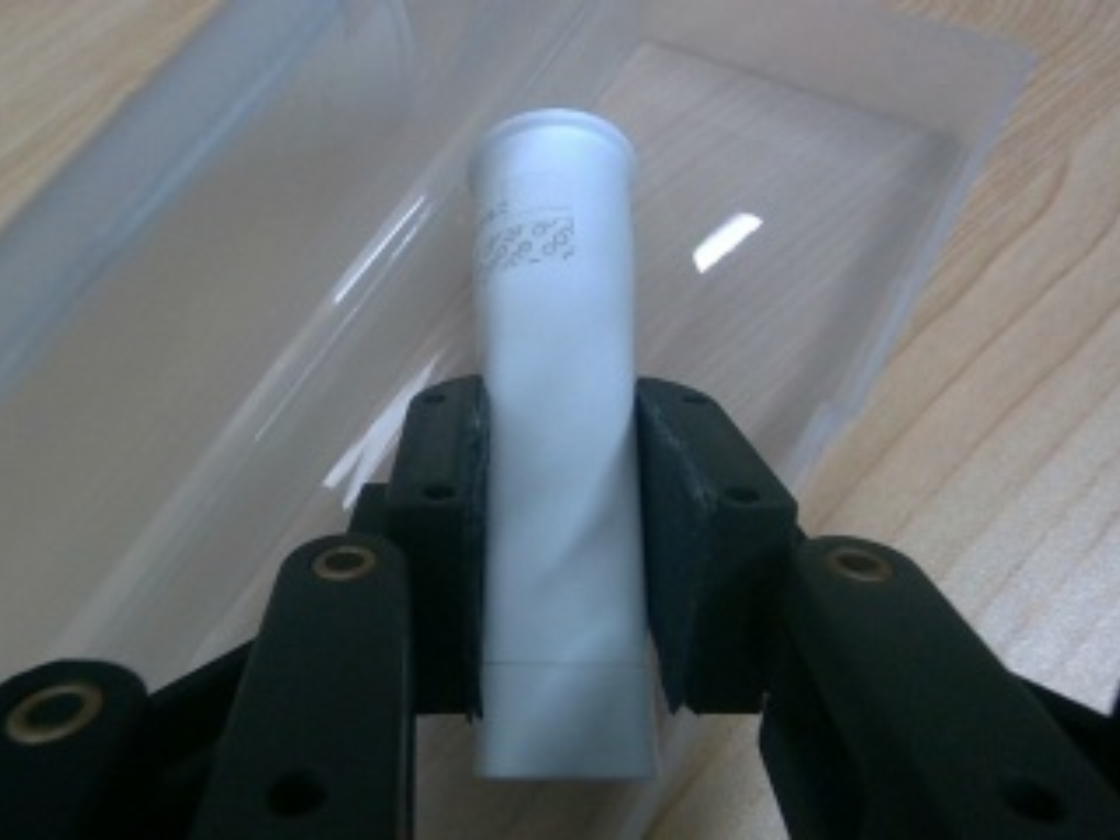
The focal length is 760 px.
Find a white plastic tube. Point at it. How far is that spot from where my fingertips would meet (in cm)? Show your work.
Where the fingertips would meet: at (555, 464), depth ≈ 11.2 cm
White plastic tube: at (565, 684), depth ≈ 8.5 cm
Forward = object depth - fingertip depth = 8.5 - 11.2 = -2.7 cm
Right of the fingertips ≈ -0.1 cm
Down from the fingertips ≈ 2.3 cm
Straight-line distance = √(forward² + right² + down²) = √((-2.7)² + (-0.1)² + 2.3²) = 3.5 cm
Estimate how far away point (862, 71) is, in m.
0.15
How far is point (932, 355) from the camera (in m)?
0.12
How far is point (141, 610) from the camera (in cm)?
12.6
